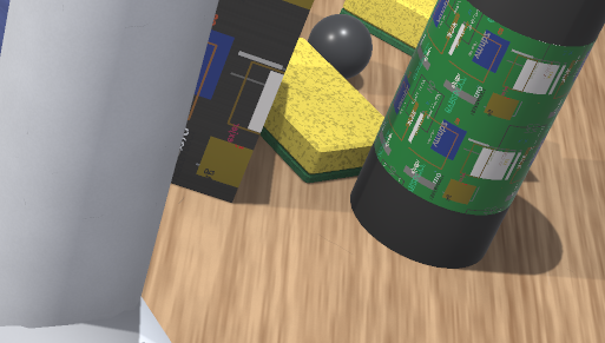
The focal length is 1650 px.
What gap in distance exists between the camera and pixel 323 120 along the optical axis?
3.224 ft

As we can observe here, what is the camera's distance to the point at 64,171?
0.489 m

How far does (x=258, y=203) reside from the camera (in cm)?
93.4

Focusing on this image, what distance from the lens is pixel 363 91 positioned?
3.563 feet

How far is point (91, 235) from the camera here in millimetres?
504

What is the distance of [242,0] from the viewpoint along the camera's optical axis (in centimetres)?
85.7

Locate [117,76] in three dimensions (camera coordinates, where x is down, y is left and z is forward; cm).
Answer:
(-2.7, 5.3, 47.0)

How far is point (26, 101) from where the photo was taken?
0.483 meters

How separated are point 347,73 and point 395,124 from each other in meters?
0.148

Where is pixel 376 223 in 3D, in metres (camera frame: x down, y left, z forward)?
(0.030, -0.043, 0.943)

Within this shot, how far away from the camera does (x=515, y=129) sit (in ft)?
2.936
